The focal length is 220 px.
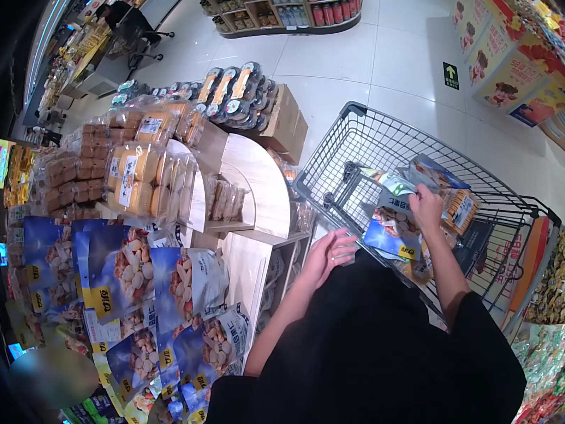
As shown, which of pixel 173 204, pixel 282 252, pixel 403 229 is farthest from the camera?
pixel 282 252

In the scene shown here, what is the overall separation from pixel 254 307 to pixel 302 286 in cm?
32.9

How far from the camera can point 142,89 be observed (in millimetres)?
921

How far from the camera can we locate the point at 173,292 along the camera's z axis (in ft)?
1.528

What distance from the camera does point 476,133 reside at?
0.961 m

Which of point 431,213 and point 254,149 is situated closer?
point 431,213

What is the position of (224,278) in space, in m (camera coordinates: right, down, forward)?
(-0.191, 0.213, 0.661)

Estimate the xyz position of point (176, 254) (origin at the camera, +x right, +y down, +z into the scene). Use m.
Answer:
(-0.267, 0.105, 0.489)

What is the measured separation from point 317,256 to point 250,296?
36.2 centimetres

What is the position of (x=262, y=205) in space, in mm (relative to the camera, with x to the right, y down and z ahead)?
(-80, -27, 879)

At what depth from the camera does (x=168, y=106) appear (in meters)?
0.644

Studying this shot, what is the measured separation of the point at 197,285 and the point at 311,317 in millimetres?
317

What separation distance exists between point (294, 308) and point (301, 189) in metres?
0.365

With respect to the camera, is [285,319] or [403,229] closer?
[285,319]

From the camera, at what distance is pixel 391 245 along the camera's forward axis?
666mm

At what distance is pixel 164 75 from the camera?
1.595 meters

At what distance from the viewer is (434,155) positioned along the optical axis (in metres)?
0.555

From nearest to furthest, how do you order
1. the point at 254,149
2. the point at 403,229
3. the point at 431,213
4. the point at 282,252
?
the point at 431,213 < the point at 403,229 < the point at 254,149 < the point at 282,252

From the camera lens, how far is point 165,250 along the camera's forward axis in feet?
1.523

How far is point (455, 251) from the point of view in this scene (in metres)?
0.590

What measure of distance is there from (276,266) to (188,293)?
434 mm

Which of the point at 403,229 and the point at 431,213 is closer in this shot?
the point at 431,213

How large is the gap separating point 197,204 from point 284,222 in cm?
37.4
